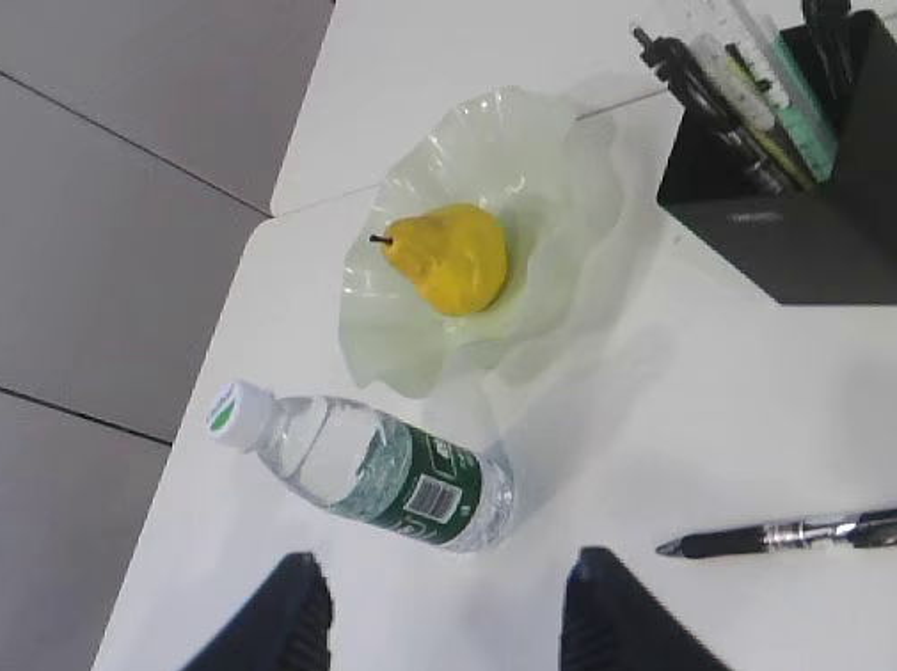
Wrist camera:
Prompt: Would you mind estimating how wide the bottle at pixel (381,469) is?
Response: It measures about 2.3 inches.

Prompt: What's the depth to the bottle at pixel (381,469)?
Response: I'd estimate 17.4 inches.

